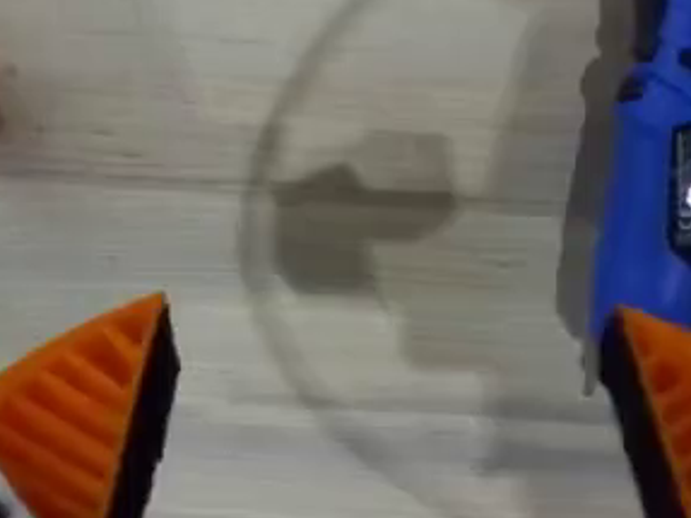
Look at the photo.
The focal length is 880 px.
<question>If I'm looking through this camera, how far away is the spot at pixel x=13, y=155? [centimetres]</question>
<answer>approximately 36.1 centimetres</answer>
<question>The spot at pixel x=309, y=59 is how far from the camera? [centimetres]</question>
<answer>approximately 34.3 centimetres</answer>
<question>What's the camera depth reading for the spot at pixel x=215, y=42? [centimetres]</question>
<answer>approximately 34.5 centimetres</answer>
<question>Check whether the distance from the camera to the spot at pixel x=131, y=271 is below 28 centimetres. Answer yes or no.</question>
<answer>no</answer>
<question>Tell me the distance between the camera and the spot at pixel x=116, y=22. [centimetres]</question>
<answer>approximately 34.6 centimetres</answer>
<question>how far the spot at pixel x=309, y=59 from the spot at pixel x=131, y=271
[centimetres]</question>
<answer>approximately 11.4 centimetres</answer>
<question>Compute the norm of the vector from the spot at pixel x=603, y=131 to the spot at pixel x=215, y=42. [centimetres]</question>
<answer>approximately 15.4 centimetres</answer>
